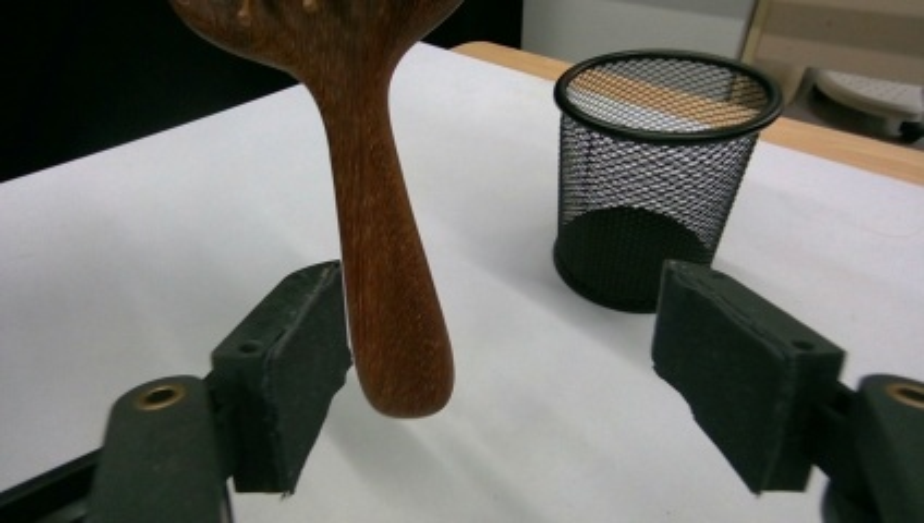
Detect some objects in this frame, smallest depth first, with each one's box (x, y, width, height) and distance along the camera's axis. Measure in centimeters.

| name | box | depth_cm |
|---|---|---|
| brown wooden spoon | [170, 0, 292, 416] | 11.5 |
| black mesh pen holder | [554, 50, 228, 262] | 17.7 |

